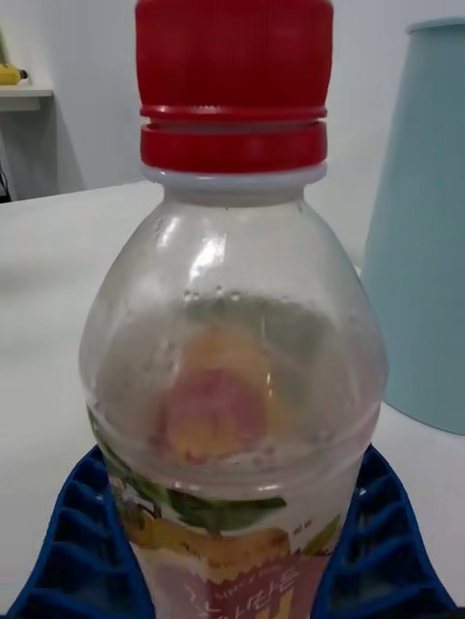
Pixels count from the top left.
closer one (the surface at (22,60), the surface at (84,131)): the surface at (84,131)
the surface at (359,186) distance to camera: 17.1 inches
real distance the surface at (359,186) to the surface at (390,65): 4.7 inches
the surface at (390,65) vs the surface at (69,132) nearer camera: the surface at (390,65)
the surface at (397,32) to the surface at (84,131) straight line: 38.5 inches
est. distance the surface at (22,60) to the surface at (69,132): 17.5 inches
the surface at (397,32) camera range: 13.6 inches
